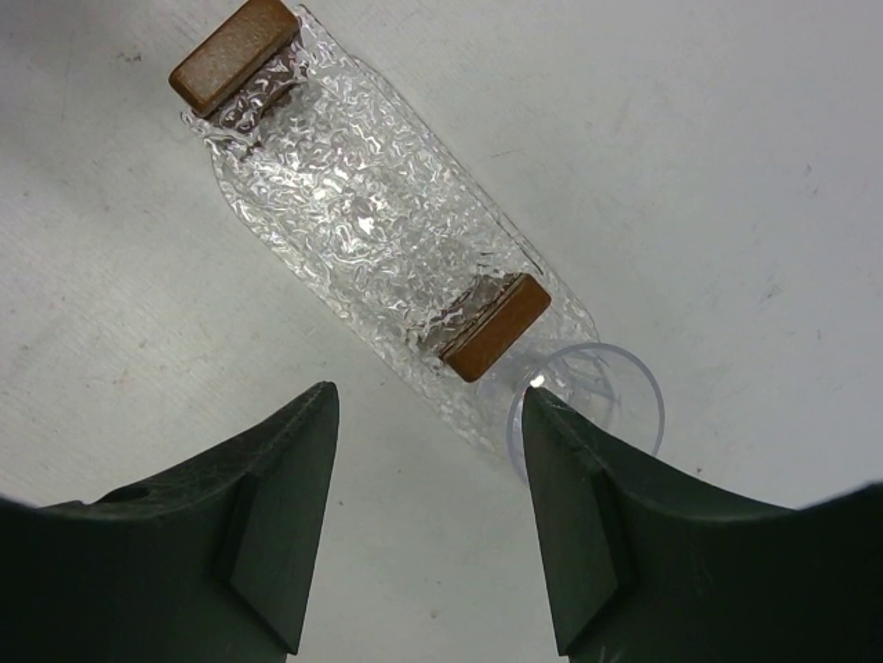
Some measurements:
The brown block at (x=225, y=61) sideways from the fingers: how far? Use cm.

8.6 centimeters left

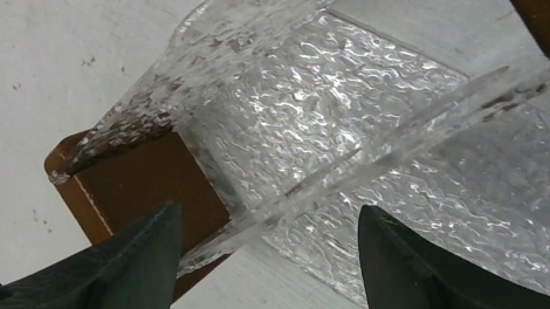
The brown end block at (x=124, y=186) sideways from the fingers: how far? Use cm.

6.1 centimeters left

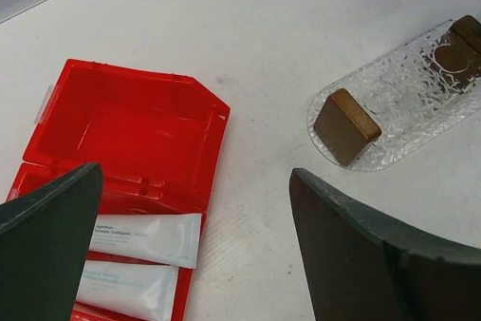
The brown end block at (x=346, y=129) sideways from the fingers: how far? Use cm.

13.9 centimeters right

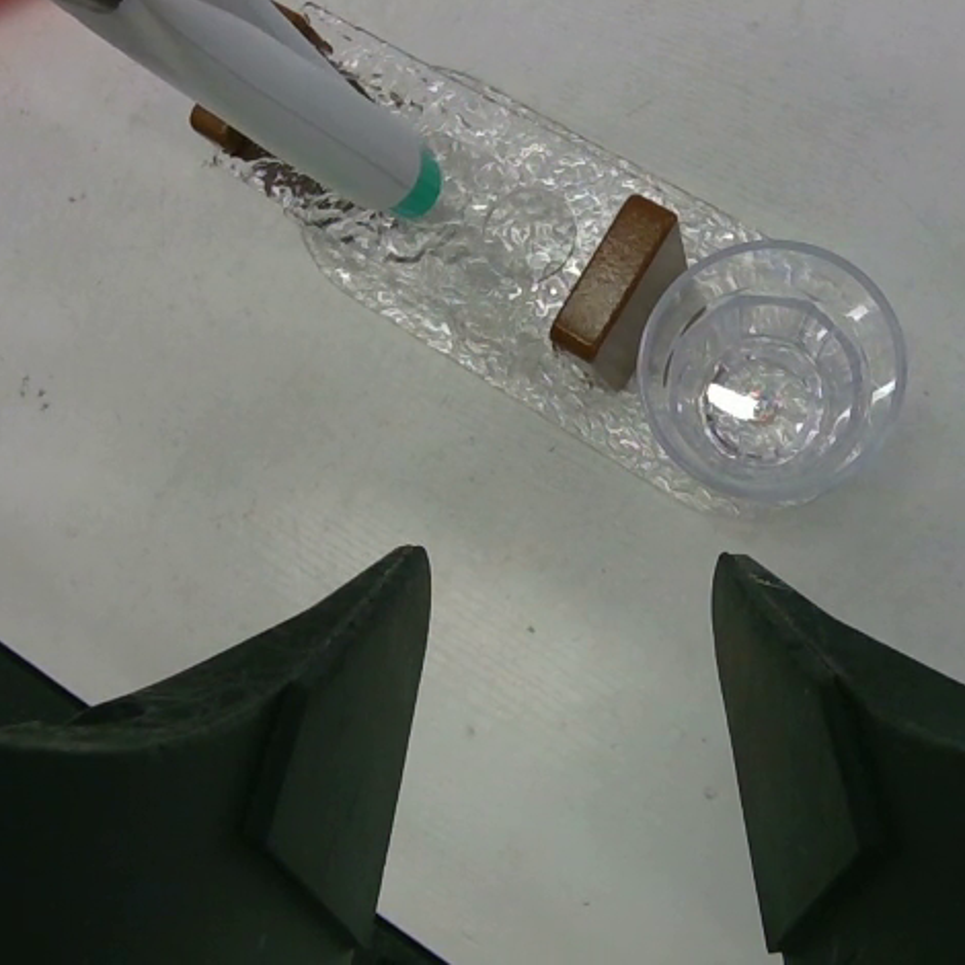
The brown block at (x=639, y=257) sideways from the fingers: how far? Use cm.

2.2 centimeters right

